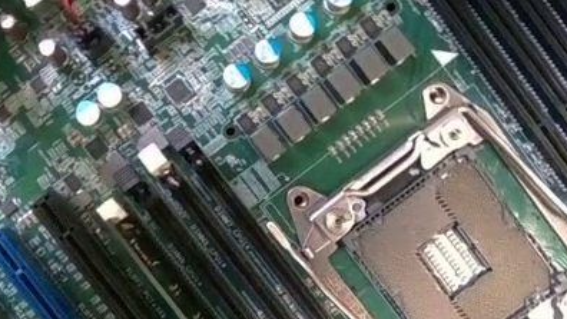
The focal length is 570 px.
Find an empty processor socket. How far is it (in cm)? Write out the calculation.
Location: (453, 265)
Endpoints: (396, 304), (510, 216)
Apparent size = √((510 - 396)² + (304 - 216)²) = 144 px
Physical size ≈ 4.8 cm
Distance from the camera = focal length · physical size / apparent size = 570 · 4.8 / 144 = 19.0 cm
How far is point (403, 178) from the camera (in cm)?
18.6
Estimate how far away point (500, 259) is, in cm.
18.6
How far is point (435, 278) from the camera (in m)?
0.188
